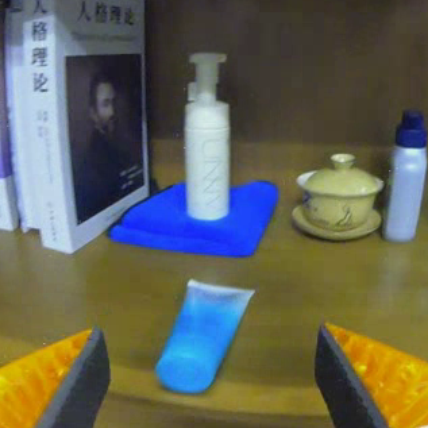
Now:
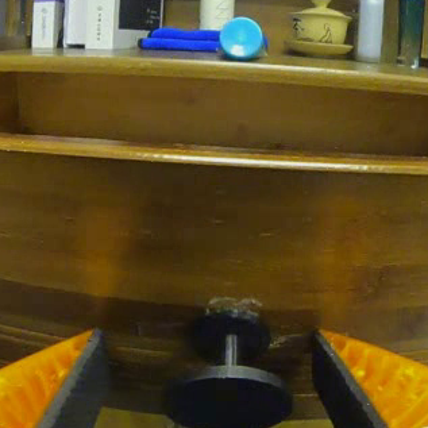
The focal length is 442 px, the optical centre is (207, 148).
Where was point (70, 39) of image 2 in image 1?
[30, 224]
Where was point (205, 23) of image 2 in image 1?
[193, 200]
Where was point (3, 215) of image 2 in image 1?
out of view
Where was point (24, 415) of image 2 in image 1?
on the gripper
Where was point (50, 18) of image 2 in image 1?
[3, 197]
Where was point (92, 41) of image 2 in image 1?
[49, 240]
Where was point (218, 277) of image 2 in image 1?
out of view
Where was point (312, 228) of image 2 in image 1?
out of view
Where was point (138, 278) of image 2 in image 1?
out of view
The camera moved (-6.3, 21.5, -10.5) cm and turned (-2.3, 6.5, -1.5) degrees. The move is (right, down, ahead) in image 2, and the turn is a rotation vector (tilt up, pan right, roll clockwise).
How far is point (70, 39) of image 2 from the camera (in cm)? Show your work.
Match in image 1: (30, 224)
Lens distortion: too large to triangulate
Estimated depth: about 49.5 cm
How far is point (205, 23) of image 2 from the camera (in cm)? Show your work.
Match in image 1: (193, 200)
Lens distortion: too large to triangulate
Estimated depth: about 53.5 cm
